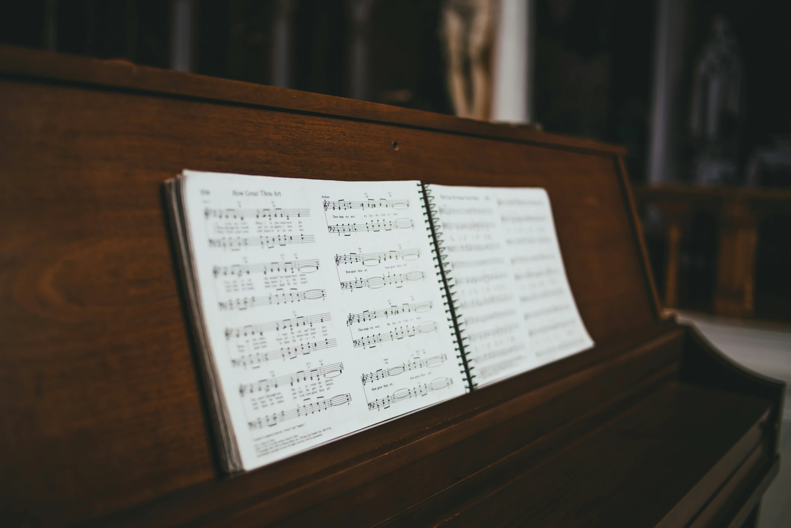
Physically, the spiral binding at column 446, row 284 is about 24.4 centimetres in length.
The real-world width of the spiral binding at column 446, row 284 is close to 1.6 centimetres.
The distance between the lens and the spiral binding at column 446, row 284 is 82.5 centimetres.
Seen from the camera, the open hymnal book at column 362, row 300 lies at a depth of 73.2 centimetres.
